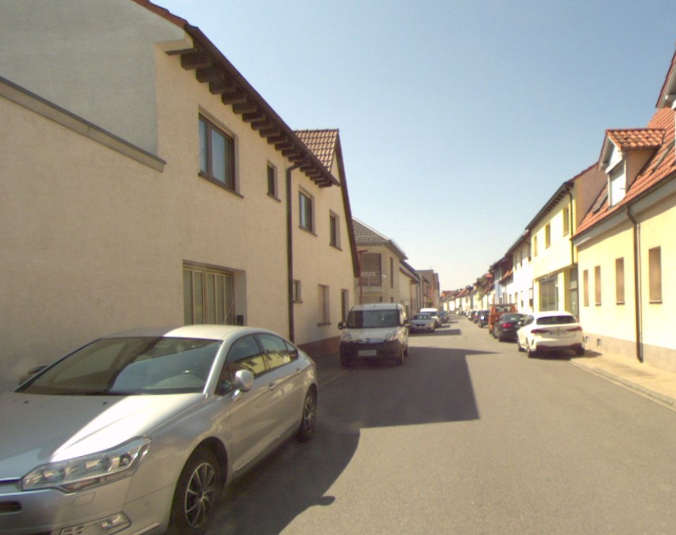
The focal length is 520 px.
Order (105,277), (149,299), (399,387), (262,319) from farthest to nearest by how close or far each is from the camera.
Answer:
(262,319) > (399,387) > (149,299) > (105,277)

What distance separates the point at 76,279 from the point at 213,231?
3.80 metres

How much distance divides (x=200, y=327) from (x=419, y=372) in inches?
224

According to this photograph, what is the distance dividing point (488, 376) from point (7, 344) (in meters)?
9.29

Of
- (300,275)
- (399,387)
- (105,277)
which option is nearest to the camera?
(105,277)

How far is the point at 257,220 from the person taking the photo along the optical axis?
1296cm

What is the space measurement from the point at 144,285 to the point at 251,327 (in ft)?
13.1

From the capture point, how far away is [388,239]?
1312 inches

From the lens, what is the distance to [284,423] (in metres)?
5.60

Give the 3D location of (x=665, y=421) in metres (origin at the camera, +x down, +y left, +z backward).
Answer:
(2.28, -4.86, -6.75)

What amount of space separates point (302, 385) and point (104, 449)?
317 cm

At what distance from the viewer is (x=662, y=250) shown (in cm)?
1063

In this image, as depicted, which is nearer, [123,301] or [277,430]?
[277,430]

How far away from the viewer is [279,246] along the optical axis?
46.7ft

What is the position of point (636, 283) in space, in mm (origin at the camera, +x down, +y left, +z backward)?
(359, -7623, -12067)

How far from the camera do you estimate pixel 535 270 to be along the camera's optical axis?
30291 mm

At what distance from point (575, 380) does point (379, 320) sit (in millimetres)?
8451

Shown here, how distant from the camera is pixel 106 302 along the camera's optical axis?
7685 millimetres

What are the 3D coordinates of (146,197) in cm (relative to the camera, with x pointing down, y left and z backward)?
(-98, 265, -868)

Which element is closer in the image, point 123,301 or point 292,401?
point 292,401

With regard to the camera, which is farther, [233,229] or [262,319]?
[262,319]

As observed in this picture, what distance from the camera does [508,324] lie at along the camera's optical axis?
913 inches

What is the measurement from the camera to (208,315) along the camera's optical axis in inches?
432
